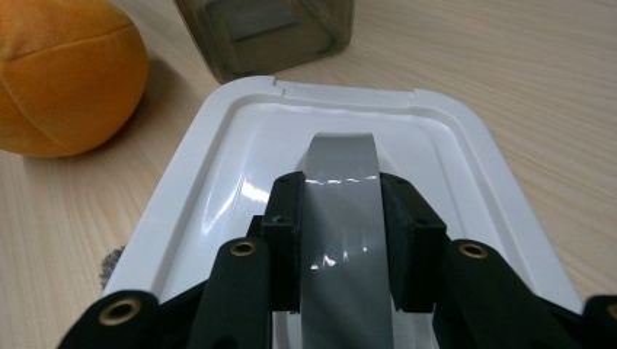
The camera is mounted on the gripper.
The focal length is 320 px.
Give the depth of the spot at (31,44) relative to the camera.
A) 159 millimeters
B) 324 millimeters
A) 159 millimeters
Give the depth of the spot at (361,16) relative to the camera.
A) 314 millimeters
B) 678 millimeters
A) 314 millimeters
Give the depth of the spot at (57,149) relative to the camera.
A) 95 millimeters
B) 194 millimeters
B) 194 millimeters
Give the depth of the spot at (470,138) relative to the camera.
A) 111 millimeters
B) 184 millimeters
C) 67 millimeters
B) 184 millimeters
